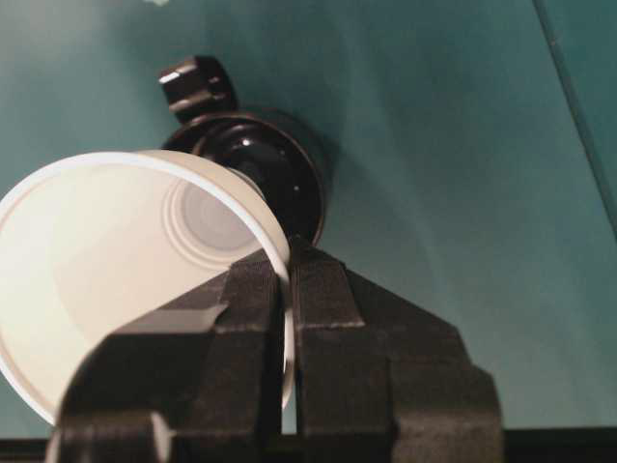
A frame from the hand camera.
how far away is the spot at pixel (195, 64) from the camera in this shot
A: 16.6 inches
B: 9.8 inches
B: 9.8 inches
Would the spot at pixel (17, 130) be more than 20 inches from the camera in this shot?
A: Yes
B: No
B: No
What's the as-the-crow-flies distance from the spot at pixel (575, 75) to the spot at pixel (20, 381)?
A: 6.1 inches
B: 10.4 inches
B: 10.4 inches
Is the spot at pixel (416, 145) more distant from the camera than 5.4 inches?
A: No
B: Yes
B: Yes
